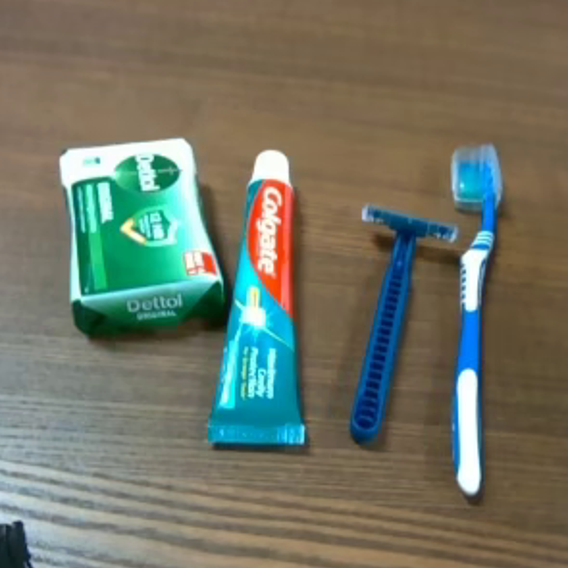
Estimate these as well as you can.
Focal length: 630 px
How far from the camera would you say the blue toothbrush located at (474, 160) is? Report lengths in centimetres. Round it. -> 32 cm
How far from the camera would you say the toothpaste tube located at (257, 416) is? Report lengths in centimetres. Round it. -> 22 cm
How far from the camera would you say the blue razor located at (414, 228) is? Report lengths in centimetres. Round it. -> 28 cm
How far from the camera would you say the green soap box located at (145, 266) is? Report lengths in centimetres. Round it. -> 24 cm
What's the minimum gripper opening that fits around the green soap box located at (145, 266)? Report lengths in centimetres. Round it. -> 5 cm
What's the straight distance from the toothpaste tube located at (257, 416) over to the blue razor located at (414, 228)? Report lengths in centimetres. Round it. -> 12 cm
